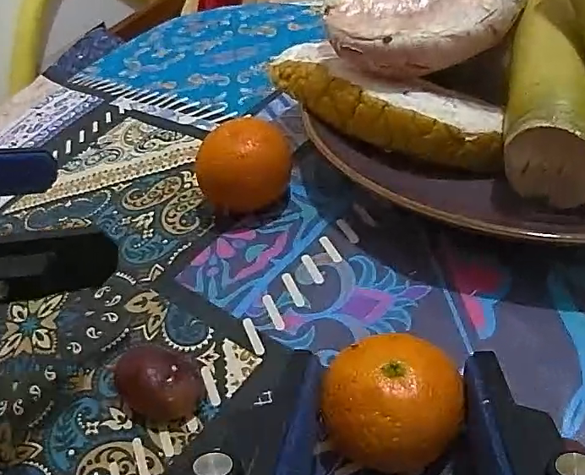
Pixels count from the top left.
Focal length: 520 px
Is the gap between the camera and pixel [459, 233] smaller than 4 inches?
No.
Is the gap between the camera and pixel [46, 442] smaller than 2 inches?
No.
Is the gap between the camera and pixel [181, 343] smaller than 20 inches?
Yes.
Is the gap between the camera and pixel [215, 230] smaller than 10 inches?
Yes.
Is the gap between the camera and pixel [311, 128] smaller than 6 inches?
No.
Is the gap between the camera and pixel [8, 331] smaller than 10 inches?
Yes.
